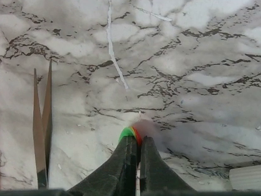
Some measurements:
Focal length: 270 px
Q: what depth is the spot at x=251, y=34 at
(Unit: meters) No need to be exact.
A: ~0.10 m.
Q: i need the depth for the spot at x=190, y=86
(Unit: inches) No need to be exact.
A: ~5 in.
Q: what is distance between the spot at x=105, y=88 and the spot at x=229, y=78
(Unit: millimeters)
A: ~65 mm.
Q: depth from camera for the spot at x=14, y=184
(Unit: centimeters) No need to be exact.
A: ~24 cm.
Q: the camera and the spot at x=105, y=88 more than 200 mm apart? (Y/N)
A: N.
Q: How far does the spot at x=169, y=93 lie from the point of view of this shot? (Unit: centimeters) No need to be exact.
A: ~13 cm.
